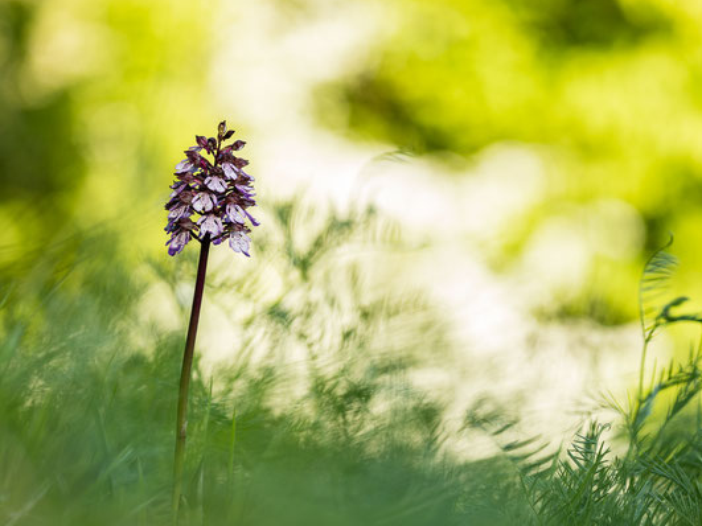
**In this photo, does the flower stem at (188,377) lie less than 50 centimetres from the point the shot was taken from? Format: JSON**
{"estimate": false}

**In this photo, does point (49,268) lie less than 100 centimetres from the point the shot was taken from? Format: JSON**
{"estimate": false}

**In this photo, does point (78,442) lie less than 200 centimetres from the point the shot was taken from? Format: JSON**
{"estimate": true}

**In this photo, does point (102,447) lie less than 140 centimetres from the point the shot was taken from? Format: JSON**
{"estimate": true}

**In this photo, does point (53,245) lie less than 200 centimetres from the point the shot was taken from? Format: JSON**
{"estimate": true}

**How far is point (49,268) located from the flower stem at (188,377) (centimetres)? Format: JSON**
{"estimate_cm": 40.0}

